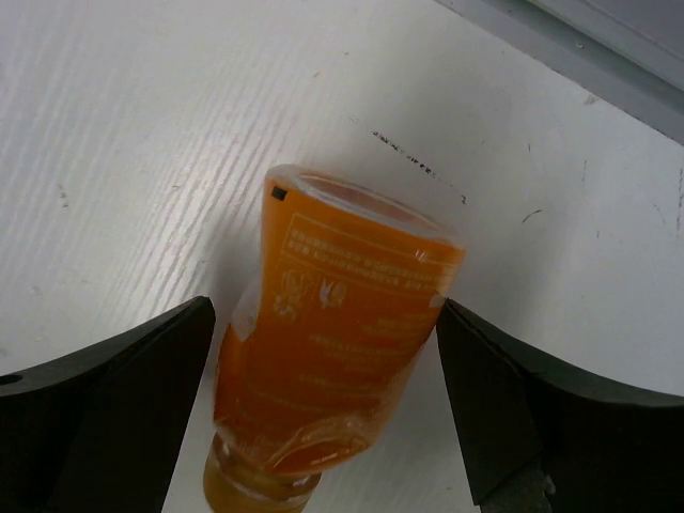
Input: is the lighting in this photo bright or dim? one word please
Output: dim
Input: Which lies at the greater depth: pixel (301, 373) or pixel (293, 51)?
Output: pixel (293, 51)
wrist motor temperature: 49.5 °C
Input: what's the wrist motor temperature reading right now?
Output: 49.5 °c
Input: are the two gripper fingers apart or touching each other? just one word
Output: apart
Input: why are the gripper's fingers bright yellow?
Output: they aren't yellow, the gripper's fingers are black.
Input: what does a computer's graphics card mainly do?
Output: it renders images and video so they can be shown on a screen.
